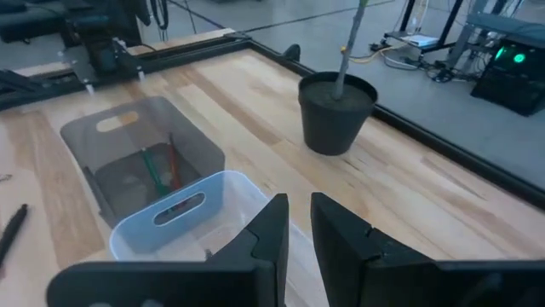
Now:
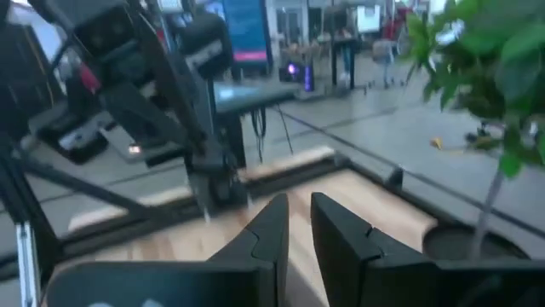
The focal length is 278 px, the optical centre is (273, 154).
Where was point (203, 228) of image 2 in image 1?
[86, 100]
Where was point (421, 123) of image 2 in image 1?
[334, 31]
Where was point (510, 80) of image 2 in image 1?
out of view
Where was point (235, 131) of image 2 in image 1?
[125, 7]
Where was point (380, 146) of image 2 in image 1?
hidden
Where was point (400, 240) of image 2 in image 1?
[289, 103]
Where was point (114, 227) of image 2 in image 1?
out of view
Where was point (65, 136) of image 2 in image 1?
out of view
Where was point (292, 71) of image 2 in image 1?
out of view
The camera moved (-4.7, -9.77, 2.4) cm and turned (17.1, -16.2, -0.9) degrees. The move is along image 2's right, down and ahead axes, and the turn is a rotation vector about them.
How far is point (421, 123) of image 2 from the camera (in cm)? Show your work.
In image 1: (334, 31)
Lens distortion: small
Corrected for the turn = (334, 31) rotated by (-17.1, 16.2, 0.9) degrees = (417, 115)
Shift in y = 115 − 123 = -8 px, too small to triangulate
Estimated depth ≈ 349.7 cm
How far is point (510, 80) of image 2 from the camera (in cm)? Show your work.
In image 1: out of view, so can't triangulate
Estimated depth ≈ 22.7 cm
